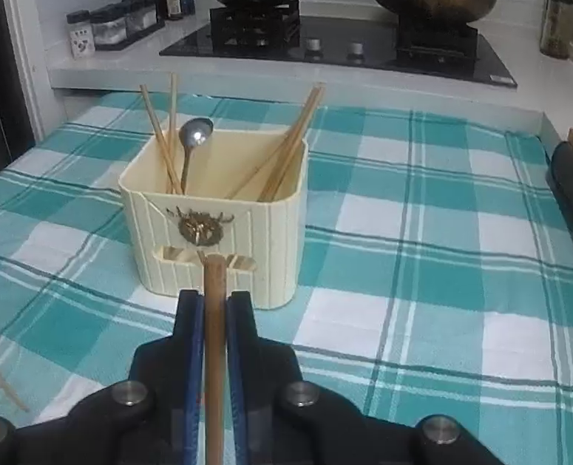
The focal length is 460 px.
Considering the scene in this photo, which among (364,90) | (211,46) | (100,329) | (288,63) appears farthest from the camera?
(211,46)

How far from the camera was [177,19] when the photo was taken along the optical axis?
3.849 ft

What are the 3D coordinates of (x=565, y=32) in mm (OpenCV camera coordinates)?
(742, -472, 921)

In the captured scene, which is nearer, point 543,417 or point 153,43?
point 543,417

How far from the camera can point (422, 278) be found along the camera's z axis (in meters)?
0.460

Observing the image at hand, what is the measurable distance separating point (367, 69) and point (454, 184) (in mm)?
329

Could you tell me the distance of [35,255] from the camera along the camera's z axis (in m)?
0.469

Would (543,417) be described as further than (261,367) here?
Yes

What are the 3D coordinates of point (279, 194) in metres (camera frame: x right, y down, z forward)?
(-0.006, -0.036, 0.440)

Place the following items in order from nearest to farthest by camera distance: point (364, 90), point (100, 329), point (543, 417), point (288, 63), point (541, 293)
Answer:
point (543, 417) < point (100, 329) < point (541, 293) < point (364, 90) < point (288, 63)

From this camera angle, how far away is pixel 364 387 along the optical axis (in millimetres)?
360

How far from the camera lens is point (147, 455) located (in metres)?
0.071

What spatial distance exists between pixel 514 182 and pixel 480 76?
29.7 cm

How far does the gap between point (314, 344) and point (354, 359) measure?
1.52 inches

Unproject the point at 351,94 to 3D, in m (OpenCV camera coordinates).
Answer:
(0.117, -0.235, 0.756)

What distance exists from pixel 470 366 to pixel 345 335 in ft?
0.393

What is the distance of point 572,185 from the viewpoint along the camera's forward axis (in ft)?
1.711

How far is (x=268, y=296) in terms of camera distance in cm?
41.6

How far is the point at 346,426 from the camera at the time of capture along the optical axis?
0.251 feet

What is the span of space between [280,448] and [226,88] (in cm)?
79.5

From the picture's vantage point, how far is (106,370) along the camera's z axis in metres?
0.361

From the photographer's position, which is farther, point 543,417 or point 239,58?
point 239,58

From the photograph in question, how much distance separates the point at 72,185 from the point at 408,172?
476mm
